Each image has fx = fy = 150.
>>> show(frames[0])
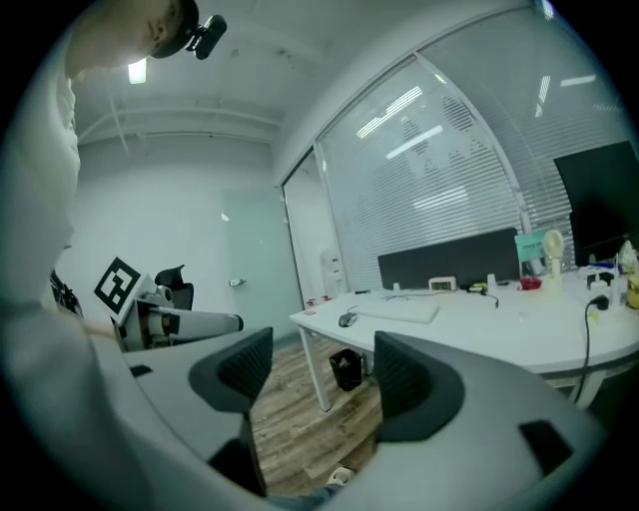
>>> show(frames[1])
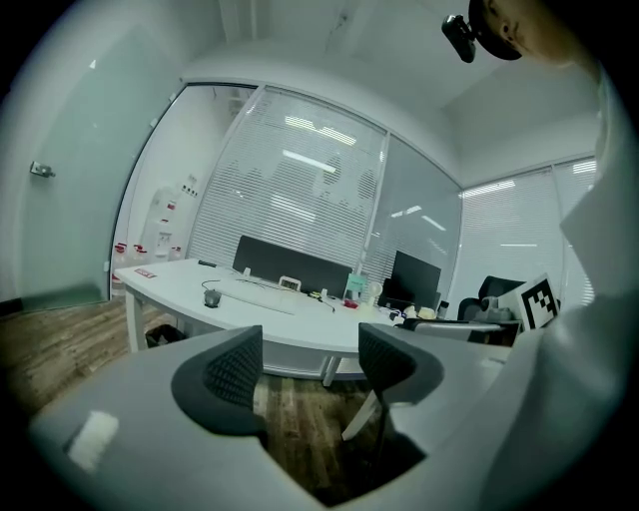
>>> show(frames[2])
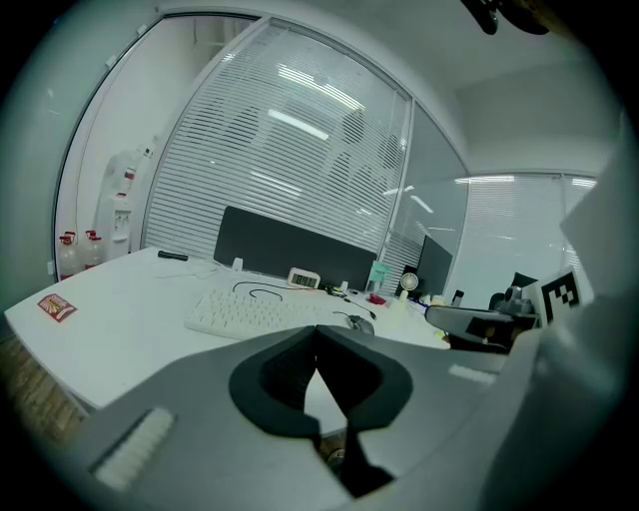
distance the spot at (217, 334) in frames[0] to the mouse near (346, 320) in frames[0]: 52.0 cm.
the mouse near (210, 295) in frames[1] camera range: 42.6 cm.
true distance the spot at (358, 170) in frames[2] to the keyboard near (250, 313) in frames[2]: 85.1 cm.
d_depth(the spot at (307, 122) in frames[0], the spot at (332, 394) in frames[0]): 58.8 cm.
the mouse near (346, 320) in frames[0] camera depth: 56.8 cm.
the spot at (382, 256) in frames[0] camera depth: 95.7 cm.
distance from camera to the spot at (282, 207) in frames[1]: 102.1 cm.
